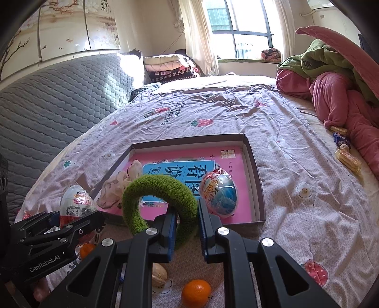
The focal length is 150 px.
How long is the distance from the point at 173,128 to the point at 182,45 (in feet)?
8.243

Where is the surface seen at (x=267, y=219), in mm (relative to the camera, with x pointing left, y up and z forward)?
(-112, -76, 174)

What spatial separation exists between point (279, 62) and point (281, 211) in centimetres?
308.9

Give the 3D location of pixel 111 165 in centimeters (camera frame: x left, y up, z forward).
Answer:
(21.5, 0.0, 36.9)

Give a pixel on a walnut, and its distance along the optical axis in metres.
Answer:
(159, 274), 0.134 metres

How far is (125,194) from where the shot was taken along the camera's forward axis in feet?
0.387

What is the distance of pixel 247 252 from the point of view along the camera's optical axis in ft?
0.201

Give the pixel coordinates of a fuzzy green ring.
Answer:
[160,189]

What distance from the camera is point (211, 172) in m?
0.197

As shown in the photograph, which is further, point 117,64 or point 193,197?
point 117,64

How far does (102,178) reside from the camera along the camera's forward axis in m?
0.281

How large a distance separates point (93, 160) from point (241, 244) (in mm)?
477

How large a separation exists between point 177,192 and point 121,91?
1342mm

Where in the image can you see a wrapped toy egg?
[219,192]

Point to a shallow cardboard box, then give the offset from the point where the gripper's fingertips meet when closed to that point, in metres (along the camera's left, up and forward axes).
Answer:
(256,180), offset (-0.105, 0.015, 0.077)

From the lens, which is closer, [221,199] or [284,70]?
[221,199]

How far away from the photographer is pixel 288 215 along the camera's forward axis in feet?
0.572

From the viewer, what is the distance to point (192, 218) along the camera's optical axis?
0.351 ft

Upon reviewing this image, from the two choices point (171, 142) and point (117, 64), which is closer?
point (171, 142)

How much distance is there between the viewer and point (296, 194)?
0.640 feet

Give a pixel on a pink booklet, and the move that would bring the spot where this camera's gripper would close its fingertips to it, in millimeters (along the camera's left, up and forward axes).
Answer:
(187, 156), offset (4, 58, 205)

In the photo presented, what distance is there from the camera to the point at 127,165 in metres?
0.356
